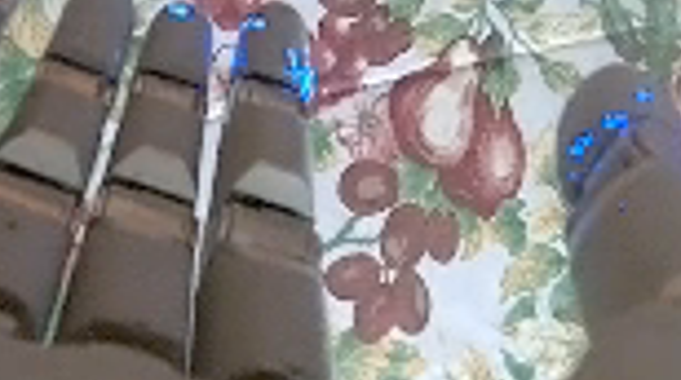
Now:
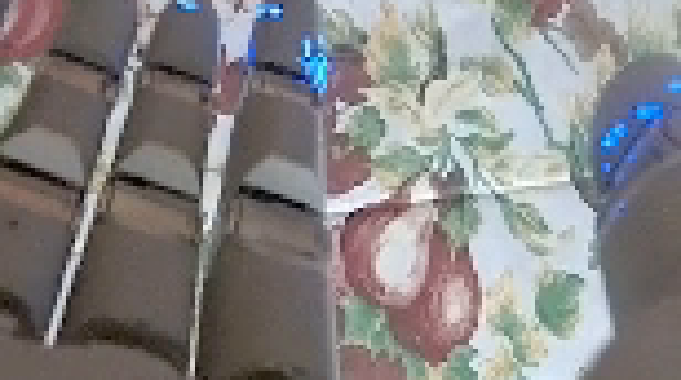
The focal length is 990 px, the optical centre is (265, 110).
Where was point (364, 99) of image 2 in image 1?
out of view
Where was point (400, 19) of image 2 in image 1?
out of view
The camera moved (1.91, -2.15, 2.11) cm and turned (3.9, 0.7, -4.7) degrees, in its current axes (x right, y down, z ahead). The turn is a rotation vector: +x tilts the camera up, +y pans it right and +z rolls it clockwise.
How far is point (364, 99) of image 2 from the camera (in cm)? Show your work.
Same point in image 1: out of view, so can't triangulate
Estimated depth ≈ 51.4 cm
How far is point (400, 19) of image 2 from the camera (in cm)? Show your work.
Same point in image 1: out of view, so can't triangulate
Estimated depth ≈ 52.9 cm
